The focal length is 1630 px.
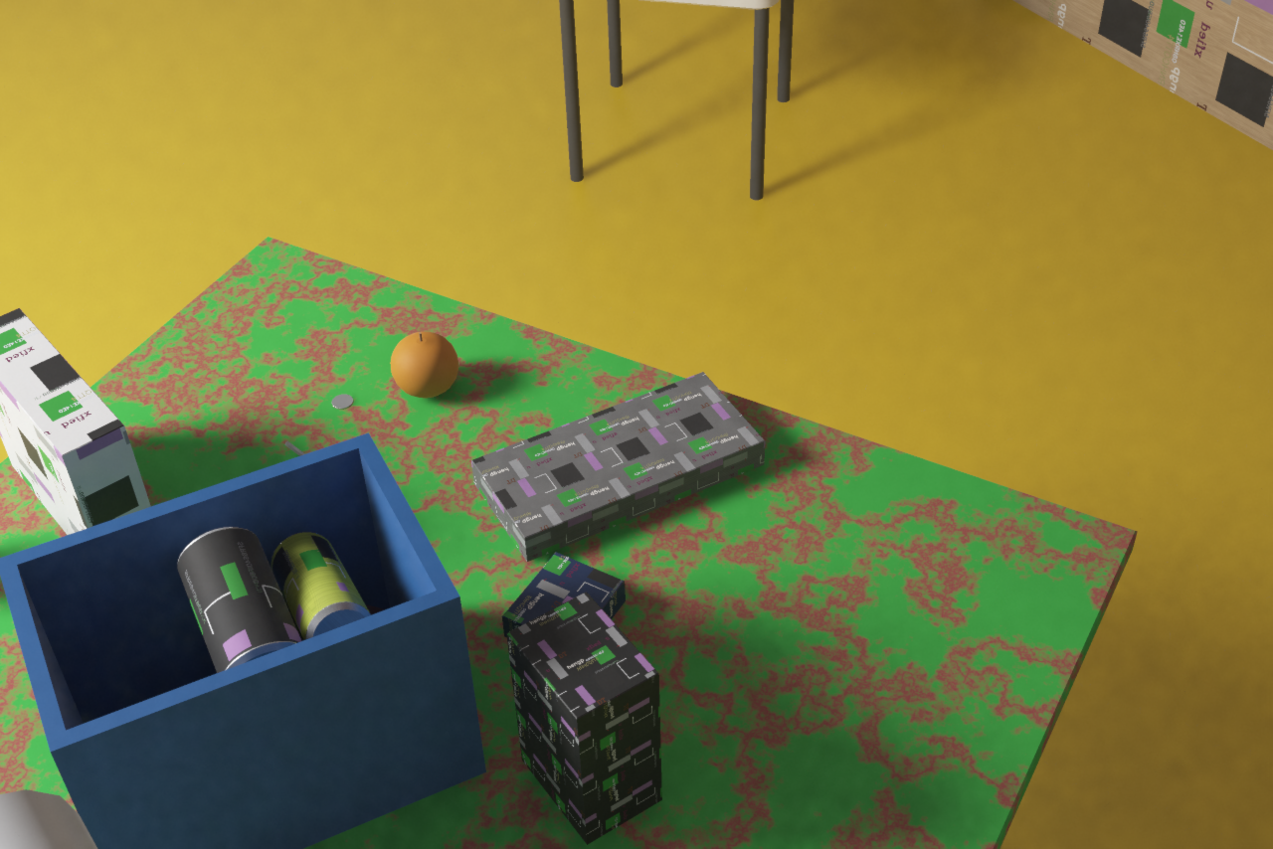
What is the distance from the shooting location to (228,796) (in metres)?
1.22

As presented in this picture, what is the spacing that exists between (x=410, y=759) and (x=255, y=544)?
0.688 feet

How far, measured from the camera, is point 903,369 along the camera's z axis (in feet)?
9.67

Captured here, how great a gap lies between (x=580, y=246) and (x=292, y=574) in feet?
6.61

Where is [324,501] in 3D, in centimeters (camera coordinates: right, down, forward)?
(-25.6, 6.3, 134.1)

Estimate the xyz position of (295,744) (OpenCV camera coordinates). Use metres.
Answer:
(-0.255, 0.239, 1.220)

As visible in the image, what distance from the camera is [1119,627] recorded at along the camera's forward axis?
8.179 ft

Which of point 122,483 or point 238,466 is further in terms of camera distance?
point 238,466

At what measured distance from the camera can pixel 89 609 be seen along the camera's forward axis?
129.7 centimetres

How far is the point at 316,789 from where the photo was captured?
1264mm

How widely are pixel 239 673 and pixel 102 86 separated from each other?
2911 mm

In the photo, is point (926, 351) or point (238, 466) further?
point (926, 351)

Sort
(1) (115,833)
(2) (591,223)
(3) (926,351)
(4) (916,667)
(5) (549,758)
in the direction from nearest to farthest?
(1) (115,833) < (5) (549,758) < (4) (916,667) < (3) (926,351) < (2) (591,223)

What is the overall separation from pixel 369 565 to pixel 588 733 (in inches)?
11.92

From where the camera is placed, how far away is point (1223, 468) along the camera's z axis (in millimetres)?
2739

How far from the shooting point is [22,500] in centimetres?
160.0

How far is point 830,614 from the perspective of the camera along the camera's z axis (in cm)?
146.7
